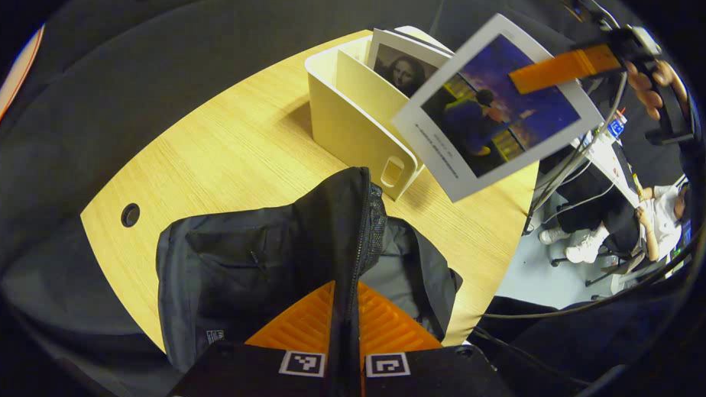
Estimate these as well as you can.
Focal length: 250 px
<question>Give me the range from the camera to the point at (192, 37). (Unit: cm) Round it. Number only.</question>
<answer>29</answer>
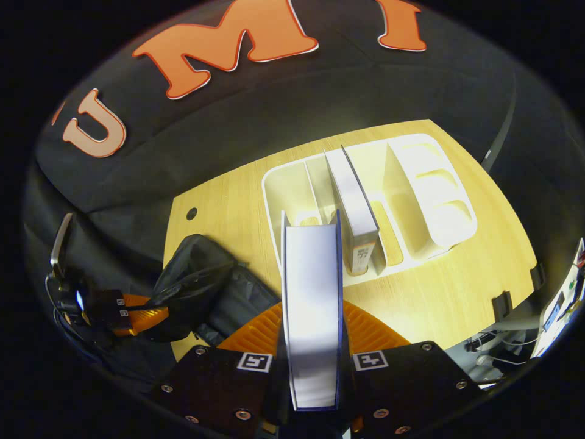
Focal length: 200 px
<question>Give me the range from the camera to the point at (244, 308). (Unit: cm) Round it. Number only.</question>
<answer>39</answer>
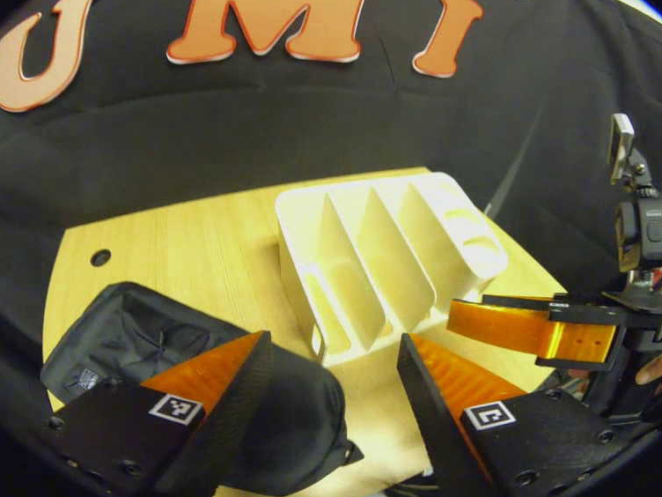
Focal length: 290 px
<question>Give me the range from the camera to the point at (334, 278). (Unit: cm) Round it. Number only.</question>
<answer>49</answer>
